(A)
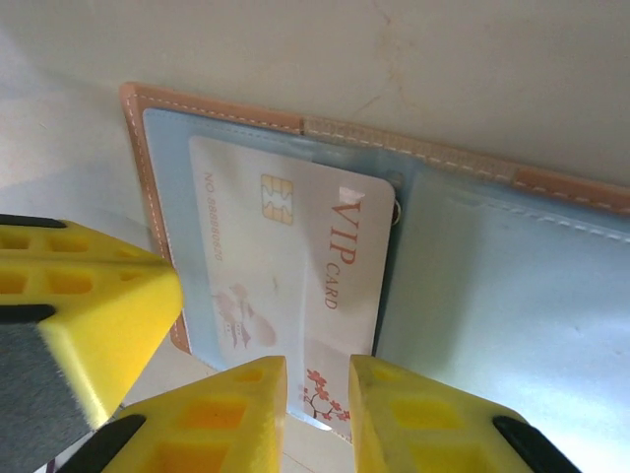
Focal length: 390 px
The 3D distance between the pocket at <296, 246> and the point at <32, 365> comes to 0.064 m.
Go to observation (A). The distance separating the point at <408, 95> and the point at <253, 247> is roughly 0.060 m.
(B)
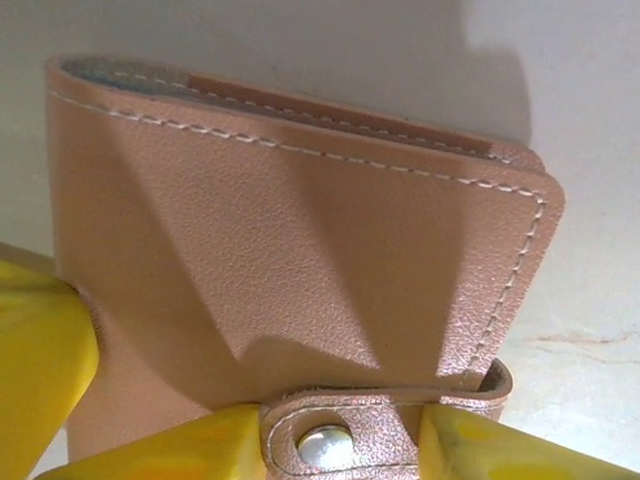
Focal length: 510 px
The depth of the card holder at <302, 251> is 0.074 m.
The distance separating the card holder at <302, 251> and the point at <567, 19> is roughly 0.051 m.
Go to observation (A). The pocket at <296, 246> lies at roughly 0.102 m from the camera.
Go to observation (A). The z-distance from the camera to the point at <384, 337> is 0.101 m.
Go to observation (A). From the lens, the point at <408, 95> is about 0.074 m away.
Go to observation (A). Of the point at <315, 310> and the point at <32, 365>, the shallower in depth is the point at <32, 365>.
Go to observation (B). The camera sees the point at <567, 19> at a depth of 0.072 m.
